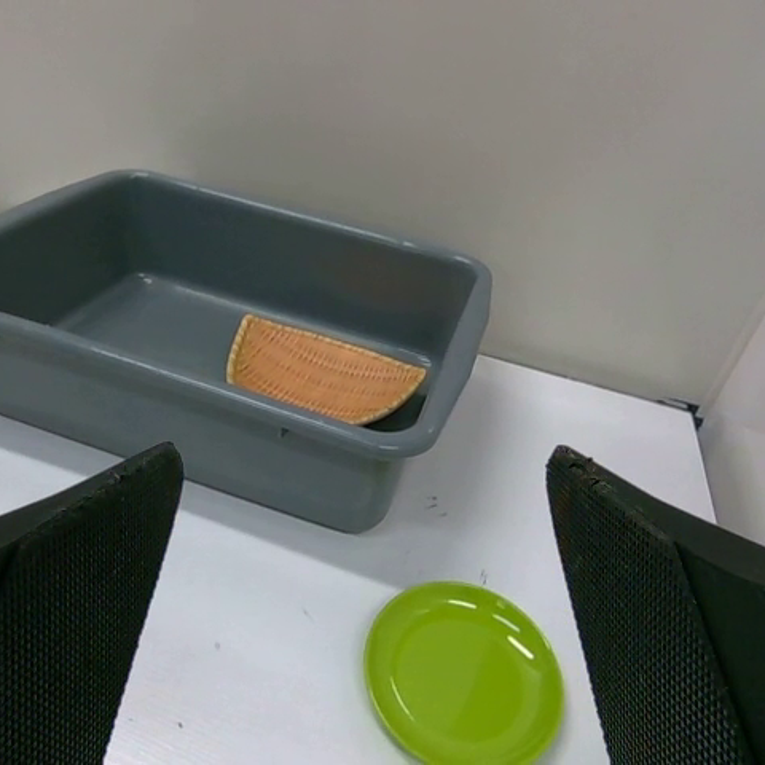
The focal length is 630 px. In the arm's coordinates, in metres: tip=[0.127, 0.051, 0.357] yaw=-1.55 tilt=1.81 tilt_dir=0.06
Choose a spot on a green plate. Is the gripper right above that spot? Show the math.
Green plate: at (464, 674)
Where the gripper would land: below the picture
Gap right in the picture ≈ 0.110 m
Gap up in the picture ≈ 0.141 m
Picture right, in the arm's axes = (cos(yaw), sin(yaw)) = (cos(-1.55), sin(-1.55)) = (0.021, -1.000)
Picture up, in the arm's axes = (-sin(yaw), cos(yaw)) = (1.000, 0.021)
Move = gap right × picture right + gap up × picture up = 0.110 × (0.021, -1.000) + 0.141 × (1.000, 0.021) = (0.143, -0.107) m
Goal = tip + move = (0.127, 0.051) + (0.143, -0.107) = (0.270, -0.056) m
Length of the move = √(0.143² + (-0.107)²) = 0.179 m
Lined up (within 0.02 m)? 0.179 ≥ 0.02, so no
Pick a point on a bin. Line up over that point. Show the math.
Bin: at (445, 407)
Where the gripper would land: below the picture
Gap right in the picture ≈ 0.078 m
Gap up in the picture ≈ 0.286 m
Picture right, in the arm's axes = (cos(yaw), sin(yaw)) = (cos(-1.55), sin(-1.55)) = (0.021, -1.000)
Picture up, in the arm's axes = (-sin(yaw), cos(yaw)) = (1.000, 0.021)
Move = gap right × picture right + gap up × picture up = 0.078 × (0.021, -1.000) + 0.286 × (1.000, 0.021) = (0.288, -0.072) m
Goal = tip + move = (0.127, 0.051) + (0.288, -0.072) = (0.415, -0.021) m
Length of the move = √(0.288² + (-0.072)²) = 0.297 m
Already lined up (within 0.02 m)? 0.297 ≥ 0.02, so no
